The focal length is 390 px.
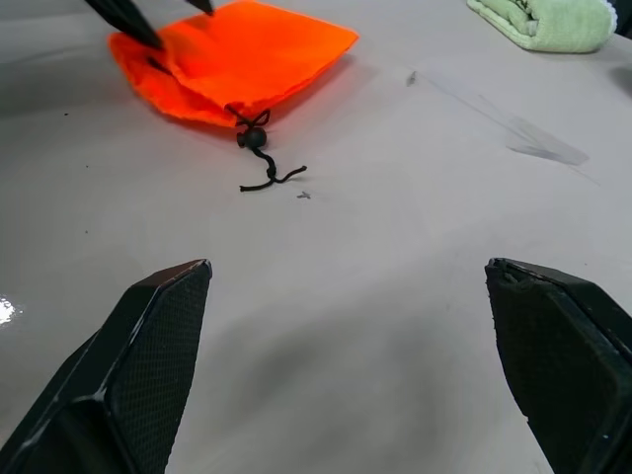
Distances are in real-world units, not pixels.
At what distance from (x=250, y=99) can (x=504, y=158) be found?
0.671 ft

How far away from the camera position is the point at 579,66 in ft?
1.49

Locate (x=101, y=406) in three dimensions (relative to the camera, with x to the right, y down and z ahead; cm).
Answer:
(-3.0, 2.4, 5.5)

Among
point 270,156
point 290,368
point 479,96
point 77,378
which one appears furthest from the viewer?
point 479,96

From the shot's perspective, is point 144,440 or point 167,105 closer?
point 144,440

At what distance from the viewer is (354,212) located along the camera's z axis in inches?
9.56

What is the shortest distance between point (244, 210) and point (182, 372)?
16.3 cm

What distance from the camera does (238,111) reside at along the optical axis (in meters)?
0.27

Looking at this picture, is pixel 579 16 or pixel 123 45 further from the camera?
pixel 579 16

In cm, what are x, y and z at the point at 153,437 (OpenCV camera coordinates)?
(-2.7, 3.4, 6.6)

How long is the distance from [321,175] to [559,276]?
0.643 ft

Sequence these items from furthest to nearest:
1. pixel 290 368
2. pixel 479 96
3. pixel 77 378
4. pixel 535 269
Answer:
pixel 479 96, pixel 290 368, pixel 535 269, pixel 77 378

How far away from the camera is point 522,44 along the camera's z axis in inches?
18.33

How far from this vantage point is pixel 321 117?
1.019 feet

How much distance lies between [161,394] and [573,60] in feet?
1.90

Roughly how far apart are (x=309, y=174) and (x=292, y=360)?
138mm

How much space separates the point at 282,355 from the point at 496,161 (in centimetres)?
24.0

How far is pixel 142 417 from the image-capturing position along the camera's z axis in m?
0.06

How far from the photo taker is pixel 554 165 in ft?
1.02

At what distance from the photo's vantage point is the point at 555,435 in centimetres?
7.0

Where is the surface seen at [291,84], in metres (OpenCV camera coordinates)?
(-0.014, -0.120, 0.303)

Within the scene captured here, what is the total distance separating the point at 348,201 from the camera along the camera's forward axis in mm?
249

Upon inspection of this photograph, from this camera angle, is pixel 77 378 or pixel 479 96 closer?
pixel 77 378
